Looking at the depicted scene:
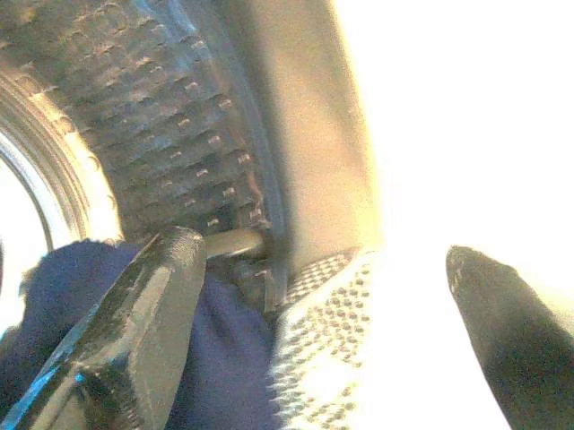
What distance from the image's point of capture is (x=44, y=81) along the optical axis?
0.499 metres

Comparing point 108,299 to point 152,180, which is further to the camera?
point 152,180

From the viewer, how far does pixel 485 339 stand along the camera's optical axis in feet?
0.263

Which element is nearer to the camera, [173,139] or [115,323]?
[115,323]

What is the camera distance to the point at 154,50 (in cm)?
41.8

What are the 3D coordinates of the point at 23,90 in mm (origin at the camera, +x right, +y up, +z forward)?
(-366, 170, 499)

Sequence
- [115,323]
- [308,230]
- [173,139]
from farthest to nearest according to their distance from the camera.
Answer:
[173,139], [308,230], [115,323]

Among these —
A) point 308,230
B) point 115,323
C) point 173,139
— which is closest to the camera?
point 115,323

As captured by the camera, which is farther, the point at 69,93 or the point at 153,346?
the point at 69,93

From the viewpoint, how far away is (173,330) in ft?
0.240

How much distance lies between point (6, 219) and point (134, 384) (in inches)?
23.83

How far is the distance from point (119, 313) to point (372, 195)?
8.36 inches

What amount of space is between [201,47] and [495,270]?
372 mm

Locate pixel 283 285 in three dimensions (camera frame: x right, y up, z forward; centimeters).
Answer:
(-0.6, -6.6, 33.7)

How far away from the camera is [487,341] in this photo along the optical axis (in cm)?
8.0

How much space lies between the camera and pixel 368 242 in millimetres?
258

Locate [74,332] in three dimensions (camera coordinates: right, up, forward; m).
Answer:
(-0.035, -0.020, 0.060)

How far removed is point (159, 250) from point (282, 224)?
0.263 m

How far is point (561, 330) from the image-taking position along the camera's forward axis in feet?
0.200

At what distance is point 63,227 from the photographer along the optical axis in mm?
564

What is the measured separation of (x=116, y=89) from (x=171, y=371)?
49.0 centimetres

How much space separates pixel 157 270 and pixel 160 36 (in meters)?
0.410

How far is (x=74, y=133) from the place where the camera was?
536 millimetres
